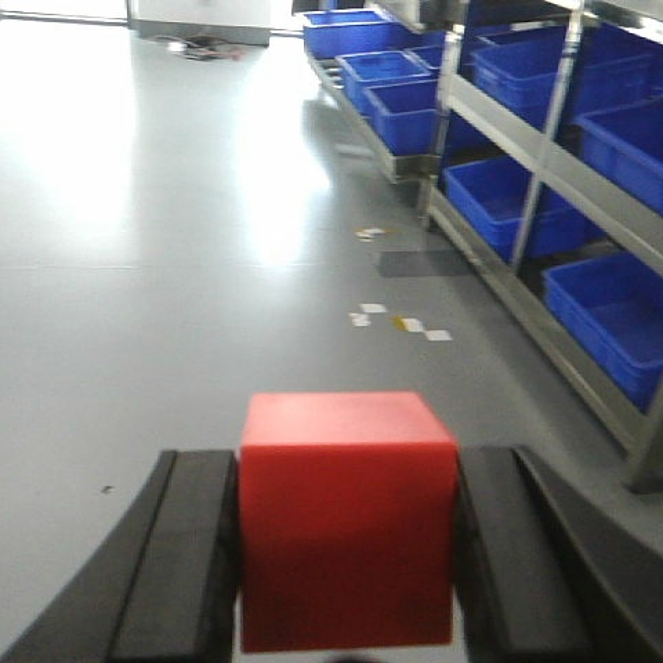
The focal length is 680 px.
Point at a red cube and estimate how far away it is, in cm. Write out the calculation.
Location: (348, 475)
Endpoints: (241, 522), (450, 522)
Size in the image = 450 - 241 = 209 px
Actual size ≈ 3.2 cm
Depth = focal length · actual size / size in the image = 680 · 3.2 / 209 = 10.4 cm
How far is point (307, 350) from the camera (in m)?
1.840
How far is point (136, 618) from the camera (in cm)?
7.6
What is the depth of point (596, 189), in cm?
154.8
